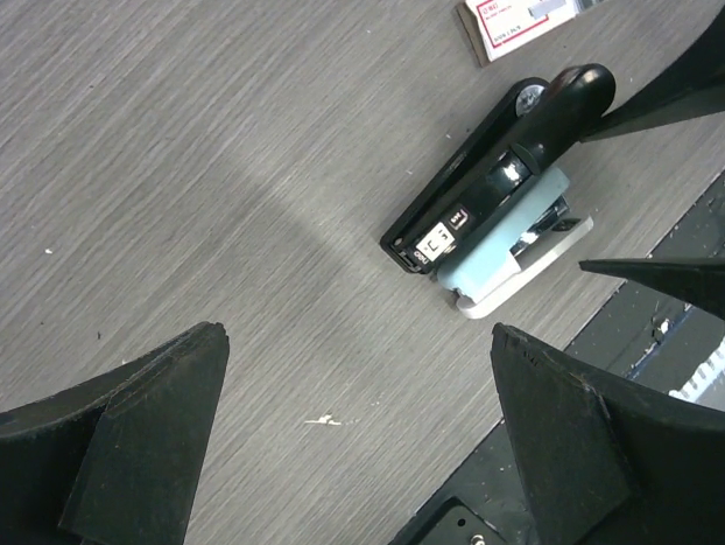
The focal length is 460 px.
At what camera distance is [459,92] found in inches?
11.33

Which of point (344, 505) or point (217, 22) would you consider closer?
point (217, 22)

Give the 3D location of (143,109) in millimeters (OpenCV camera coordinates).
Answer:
(-118, -88, 248)

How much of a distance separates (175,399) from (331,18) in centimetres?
23.7

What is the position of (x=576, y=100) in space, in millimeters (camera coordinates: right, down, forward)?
(110, -88, 234)

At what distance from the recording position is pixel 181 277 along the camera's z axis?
10.37 inches

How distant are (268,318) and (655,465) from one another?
0.771ft

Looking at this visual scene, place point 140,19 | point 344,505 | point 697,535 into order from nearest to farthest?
point 697,535 < point 140,19 < point 344,505

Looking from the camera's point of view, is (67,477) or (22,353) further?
(22,353)

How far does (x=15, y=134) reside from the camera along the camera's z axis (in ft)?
0.773

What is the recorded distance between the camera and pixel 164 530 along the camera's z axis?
102mm

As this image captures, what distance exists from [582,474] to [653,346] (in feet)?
1.049

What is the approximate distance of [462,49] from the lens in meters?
0.284

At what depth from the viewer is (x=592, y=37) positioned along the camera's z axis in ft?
0.998

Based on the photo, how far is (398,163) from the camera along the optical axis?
0.934 ft

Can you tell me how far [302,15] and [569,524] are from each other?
27.1cm

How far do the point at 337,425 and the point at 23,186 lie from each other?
8.84 inches

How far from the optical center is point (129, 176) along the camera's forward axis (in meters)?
0.251

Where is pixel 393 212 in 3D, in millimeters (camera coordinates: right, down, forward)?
(19, -37, 288)

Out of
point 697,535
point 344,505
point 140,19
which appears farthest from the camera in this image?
point 344,505

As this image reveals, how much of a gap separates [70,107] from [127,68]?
0.036m

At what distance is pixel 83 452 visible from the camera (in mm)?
73

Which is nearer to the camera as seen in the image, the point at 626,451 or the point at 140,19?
the point at 626,451
